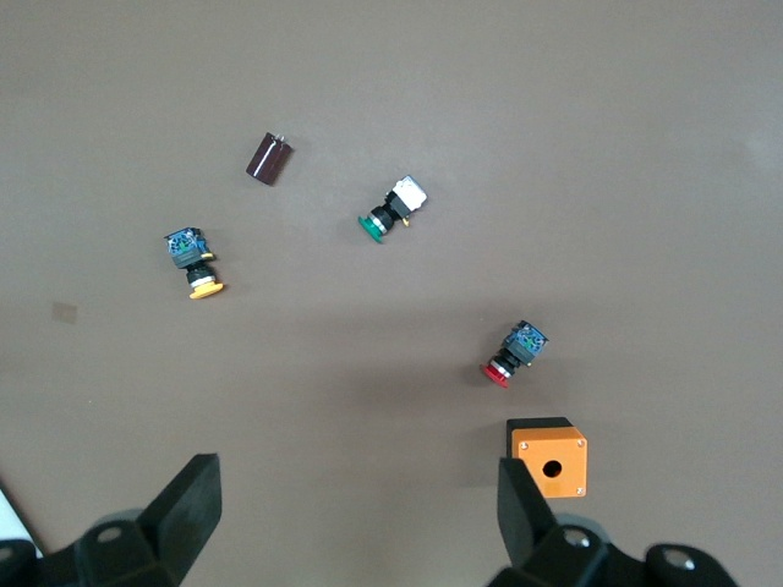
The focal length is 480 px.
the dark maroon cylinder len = 5 centimetres
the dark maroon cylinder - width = 3 centimetres
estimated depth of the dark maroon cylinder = 52 centimetres
